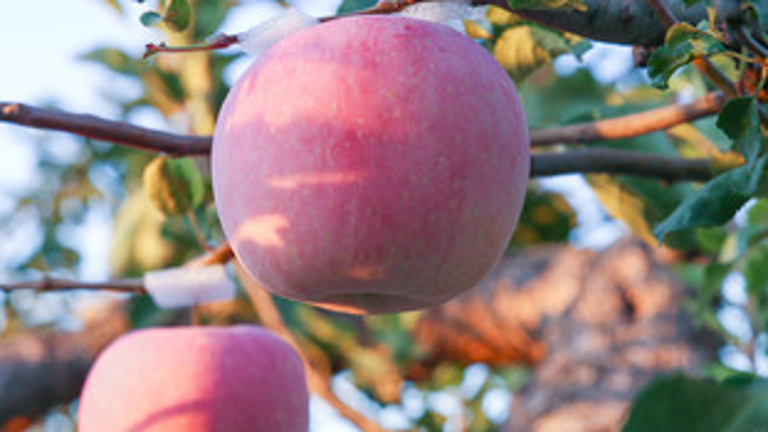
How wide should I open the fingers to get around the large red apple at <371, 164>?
about 8.9 cm
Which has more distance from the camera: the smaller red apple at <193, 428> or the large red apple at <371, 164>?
the smaller red apple
